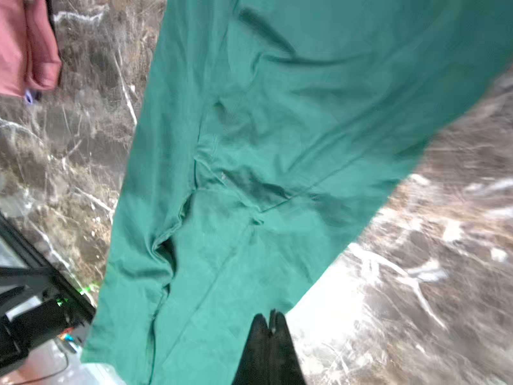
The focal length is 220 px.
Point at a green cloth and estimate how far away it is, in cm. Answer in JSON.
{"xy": [302, 97], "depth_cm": 19.3}
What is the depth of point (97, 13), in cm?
27.7
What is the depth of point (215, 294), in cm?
26.9
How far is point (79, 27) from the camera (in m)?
0.294
